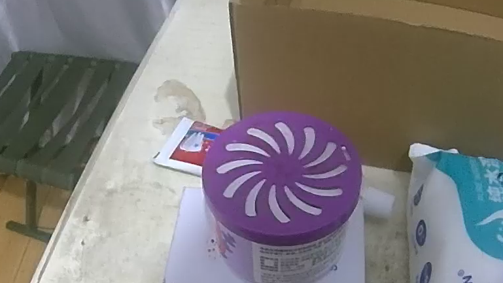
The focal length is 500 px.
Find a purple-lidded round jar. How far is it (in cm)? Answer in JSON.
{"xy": [278, 175], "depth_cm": 22.0}
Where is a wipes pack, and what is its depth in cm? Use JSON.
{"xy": [486, 266], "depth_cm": 21.1}
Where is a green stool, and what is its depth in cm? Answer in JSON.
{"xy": [38, 121], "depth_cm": 76.7}
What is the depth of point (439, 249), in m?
0.24
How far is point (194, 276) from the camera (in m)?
0.27
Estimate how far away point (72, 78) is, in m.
0.81
